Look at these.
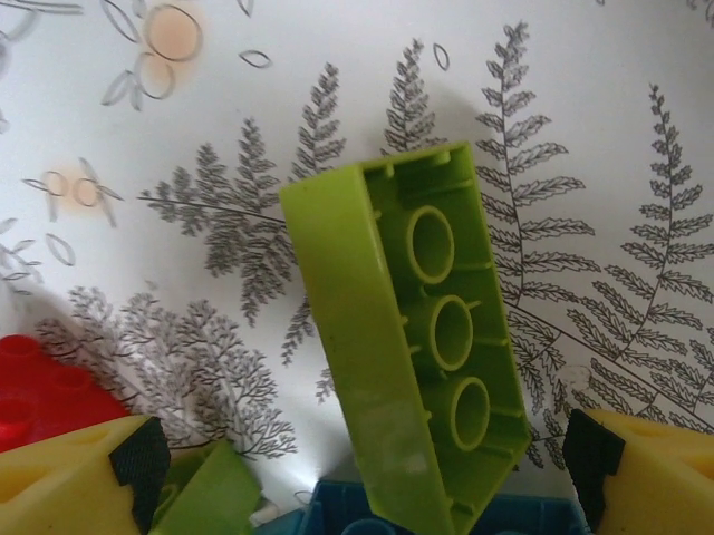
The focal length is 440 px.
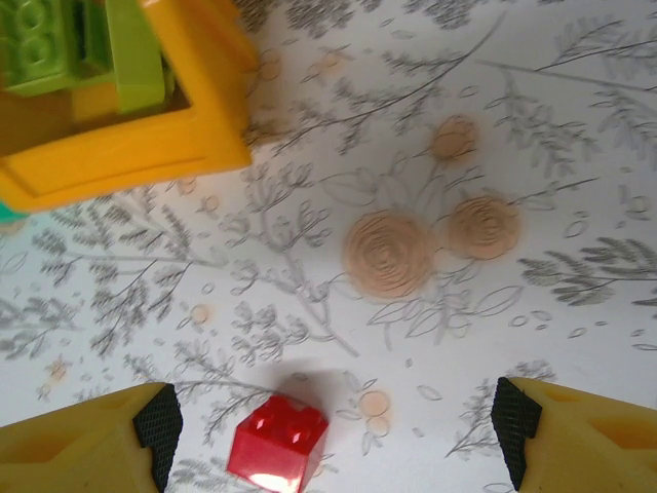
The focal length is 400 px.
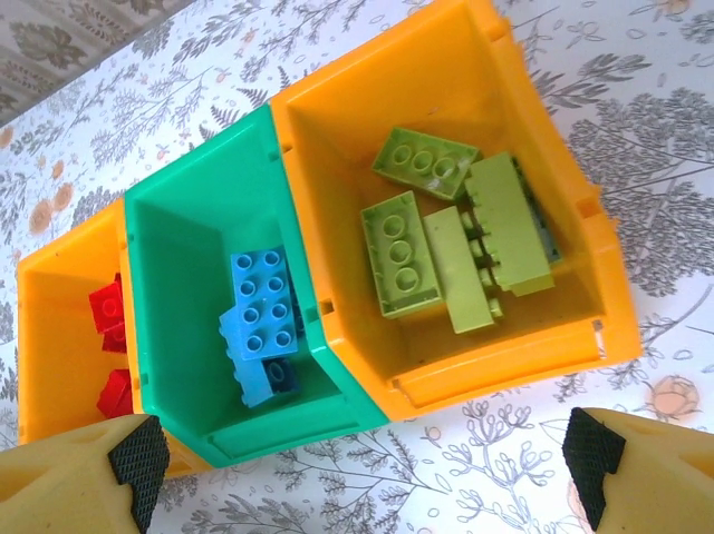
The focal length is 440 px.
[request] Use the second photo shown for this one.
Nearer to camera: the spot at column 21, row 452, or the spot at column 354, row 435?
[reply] It looks like the spot at column 21, row 452 is nearer.
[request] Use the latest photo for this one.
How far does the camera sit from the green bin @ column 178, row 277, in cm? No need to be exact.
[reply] Roughly 28 cm.
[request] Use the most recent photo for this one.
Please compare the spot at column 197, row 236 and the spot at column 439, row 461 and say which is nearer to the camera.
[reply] The spot at column 439, row 461.
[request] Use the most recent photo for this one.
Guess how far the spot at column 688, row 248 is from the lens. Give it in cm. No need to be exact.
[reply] 21 cm, roughly.
